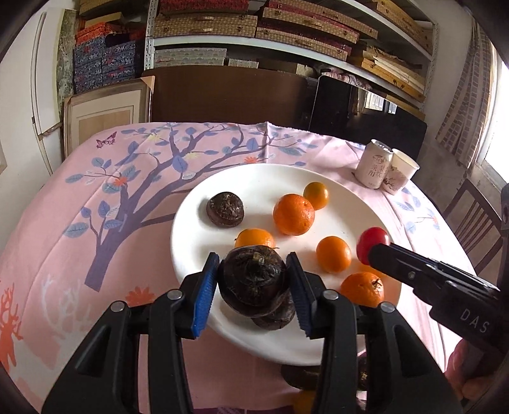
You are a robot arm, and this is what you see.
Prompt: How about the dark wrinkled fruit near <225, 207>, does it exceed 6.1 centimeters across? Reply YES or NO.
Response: NO

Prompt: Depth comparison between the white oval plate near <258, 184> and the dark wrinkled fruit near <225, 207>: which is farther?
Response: the white oval plate

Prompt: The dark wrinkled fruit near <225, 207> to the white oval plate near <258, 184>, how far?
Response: 7.7 centimeters

